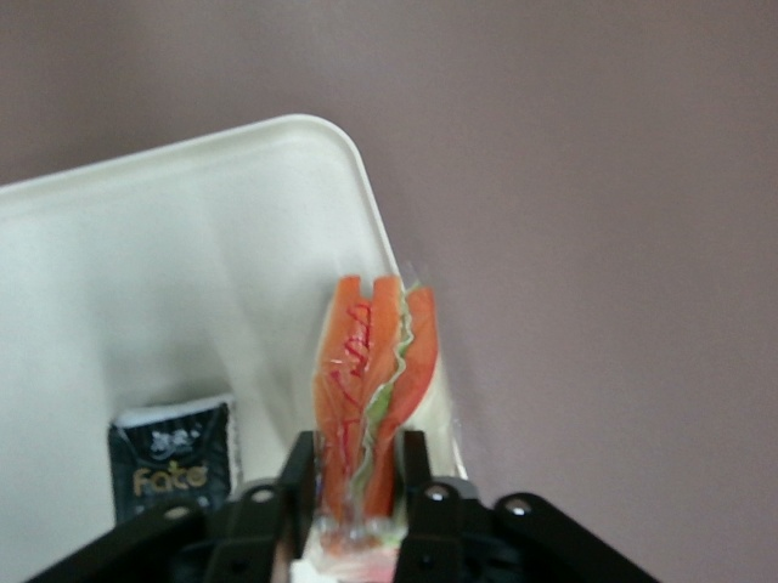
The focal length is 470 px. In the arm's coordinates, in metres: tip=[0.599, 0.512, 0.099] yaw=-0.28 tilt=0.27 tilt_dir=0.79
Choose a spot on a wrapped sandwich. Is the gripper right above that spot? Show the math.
Wrapped sandwich: at (371, 366)
Where the gripper would land: (365, 452)
Gap right in the picture ≈ 0.003 m
Gap up in the picture ≈ 0.028 m
Picture right, in the arm's axes = (cos(yaw), sin(yaw)) = (cos(-0.28), sin(-0.28)) = (0.961, -0.276)
Picture up, in the arm's axes = (-sin(yaw), cos(yaw)) = (0.276, 0.961)
Move = gap right * picture right + gap up * picture up = 0.003 * (0.961, -0.276) + 0.028 * (0.276, 0.961) = (0.011, 0.026) m
Goal = tip + move = (0.599, 0.512) + (0.011, 0.026) = (0.610, 0.538) m
Distance to move = sqrt(0.011^2 + 0.026^2) = 0.028 m
Lined up (within 0.02 m)? 0.028 >= 0.02, so no
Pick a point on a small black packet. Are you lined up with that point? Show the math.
Small black packet: at (172, 467)
Where the gripper would land: (365, 452)
Gap right in the picture ≈ -0.086 m
Gap up in the picture ≈ -0.020 m
Picture right, in the arm's axes = (cos(yaw), sin(yaw)) = (cos(-0.28), sin(-0.28)) = (0.961, -0.276)
Picture up, in the arm's axes = (-sin(yaw), cos(yaw)) = (0.276, 0.961)
Move = gap right * picture right + gap up * picture up = -0.086 * (0.961, -0.276) + (-0.020) * (0.276, 0.961) = (-0.088, 0.005) m
Goal = tip + move = (0.599, 0.512) + (-0.088, 0.005) = (0.511, 0.517) m
Distance to move = sqrt((-0.088)^2 + 0.005^2) = 0.088 m
Lined up (within 0.02 m)? 0.088 >= 0.02, so no
